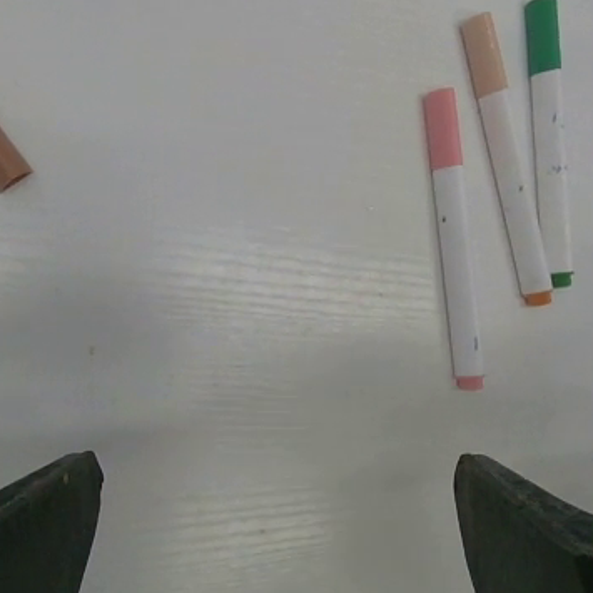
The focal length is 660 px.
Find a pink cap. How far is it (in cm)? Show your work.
Location: (440, 127)
Edges: (437, 88), (446, 168)
Apparent size = sqrt((446 - 437)^2 + (168 - 88)^2) = 81 px
True size ≈ 3.1 cm
Distance = focal length * true size / apparent size = 660 * 3.1 / 81 = 25.3 cm
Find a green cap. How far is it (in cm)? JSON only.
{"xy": [542, 32], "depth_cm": 27.4}
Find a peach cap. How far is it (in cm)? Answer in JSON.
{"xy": [483, 52], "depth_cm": 26.3}
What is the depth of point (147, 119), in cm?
21.9
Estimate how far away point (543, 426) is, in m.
0.305
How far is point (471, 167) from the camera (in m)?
0.274
